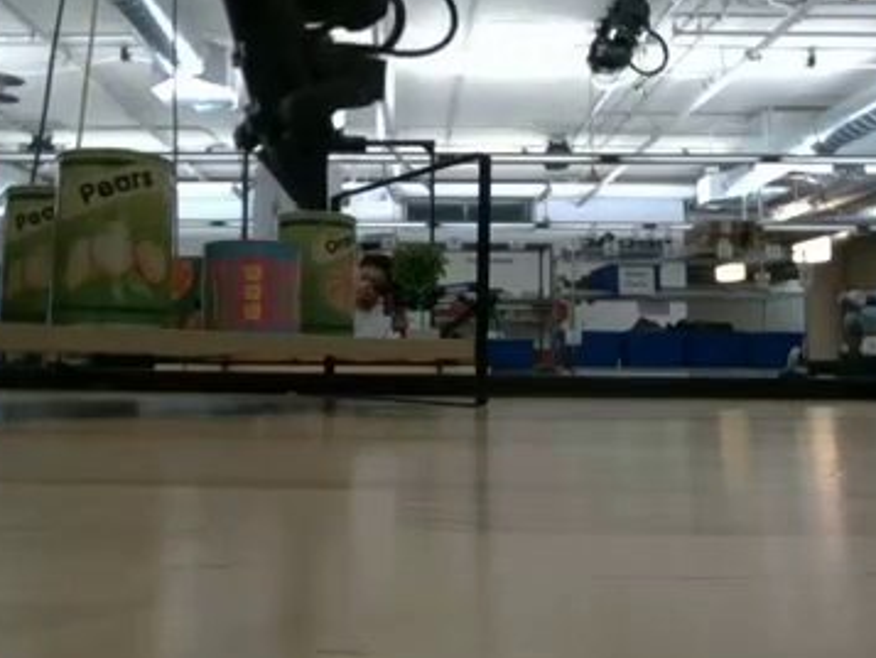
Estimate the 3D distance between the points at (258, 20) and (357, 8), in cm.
9.6
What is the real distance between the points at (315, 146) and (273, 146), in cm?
3.8
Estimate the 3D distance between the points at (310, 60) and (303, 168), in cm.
8.2
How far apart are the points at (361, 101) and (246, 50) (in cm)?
10.6
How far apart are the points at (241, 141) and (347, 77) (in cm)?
15.9
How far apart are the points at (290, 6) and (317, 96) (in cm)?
10.6
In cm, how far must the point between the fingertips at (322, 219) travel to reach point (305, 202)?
2.3
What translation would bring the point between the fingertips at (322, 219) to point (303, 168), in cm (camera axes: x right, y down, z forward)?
-1.3, -3.9, -2.1
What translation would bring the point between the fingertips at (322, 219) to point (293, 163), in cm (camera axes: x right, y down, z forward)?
-2.0, -4.1, -3.0
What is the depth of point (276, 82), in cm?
60.0
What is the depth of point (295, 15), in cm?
60.9
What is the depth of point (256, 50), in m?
0.59
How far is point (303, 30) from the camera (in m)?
0.61
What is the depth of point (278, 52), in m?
0.60
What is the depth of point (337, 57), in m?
0.62
